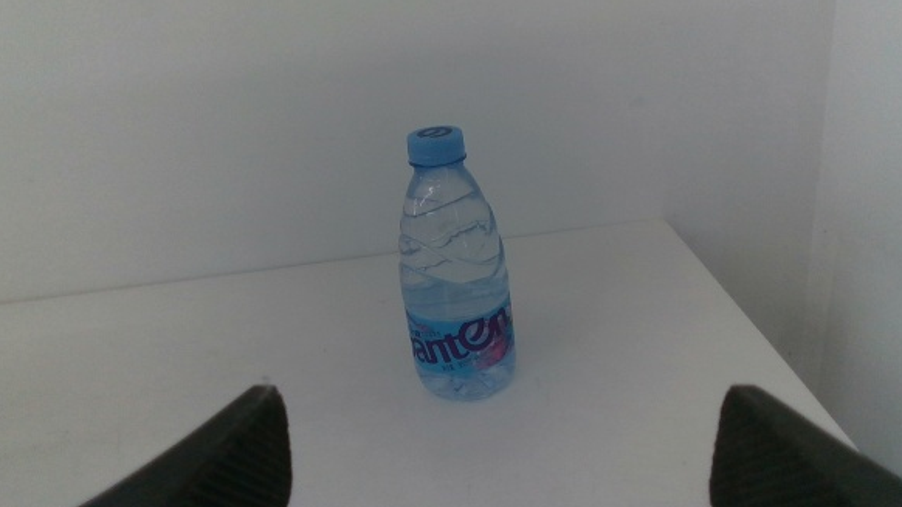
Question: Measure how far the bottle is from the gripper's fingertips.
Answer: ~27.7 centimeters

Question: Estimate the straight-line distance from the gripper tips to the blue cap.
Answer: ~27.3 centimeters

